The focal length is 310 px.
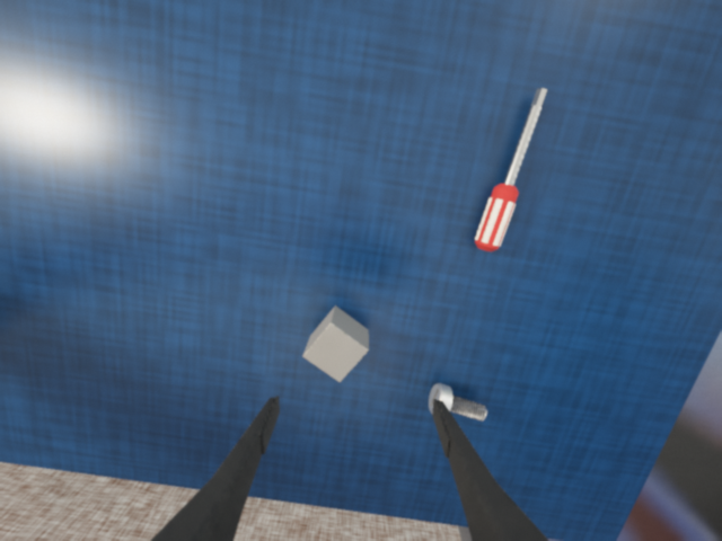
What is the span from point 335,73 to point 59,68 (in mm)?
172

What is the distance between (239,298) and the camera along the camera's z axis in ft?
0.748

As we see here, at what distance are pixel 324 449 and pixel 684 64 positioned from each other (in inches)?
14.35

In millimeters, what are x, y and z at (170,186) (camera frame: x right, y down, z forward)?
(-129, -57, 208)

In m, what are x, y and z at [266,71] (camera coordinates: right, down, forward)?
(-0.058, -0.123, 0.190)

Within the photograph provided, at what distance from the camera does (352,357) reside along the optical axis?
20.4cm

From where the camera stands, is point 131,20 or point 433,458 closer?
point 131,20

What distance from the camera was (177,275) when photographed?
0.224 metres

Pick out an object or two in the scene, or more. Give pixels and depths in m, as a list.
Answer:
- screwdriver (505, 192): 0.191 m
- bolt (456, 402): 0.231 m
- cube (337, 344): 0.201 m

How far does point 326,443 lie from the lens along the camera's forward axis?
260 millimetres

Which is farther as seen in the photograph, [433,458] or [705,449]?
[705,449]

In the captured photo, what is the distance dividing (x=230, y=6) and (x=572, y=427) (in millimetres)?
385

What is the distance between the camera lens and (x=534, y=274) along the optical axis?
0.722 ft

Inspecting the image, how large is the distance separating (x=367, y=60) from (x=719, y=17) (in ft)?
0.676

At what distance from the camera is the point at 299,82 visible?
0.191m

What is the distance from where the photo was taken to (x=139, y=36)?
0.612 ft

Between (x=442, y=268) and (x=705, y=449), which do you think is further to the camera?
(x=705, y=449)

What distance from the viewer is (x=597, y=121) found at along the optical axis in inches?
7.65
